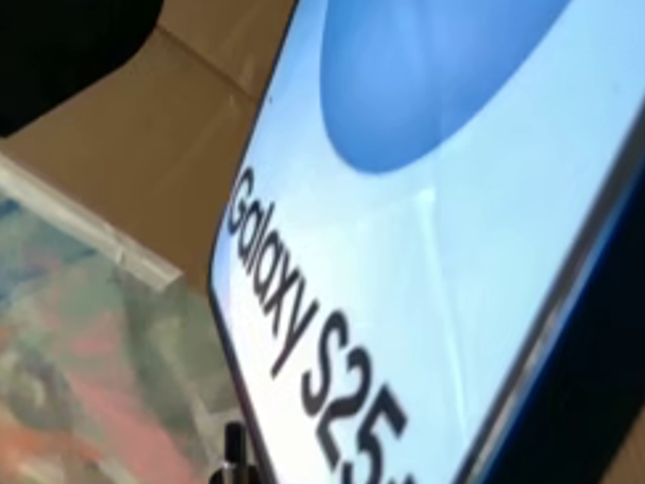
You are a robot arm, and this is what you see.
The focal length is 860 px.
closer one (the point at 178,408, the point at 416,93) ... the point at 416,93
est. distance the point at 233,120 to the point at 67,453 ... 509 mm
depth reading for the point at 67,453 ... 1052 mm
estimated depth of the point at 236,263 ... 106 mm
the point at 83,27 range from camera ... 208 mm
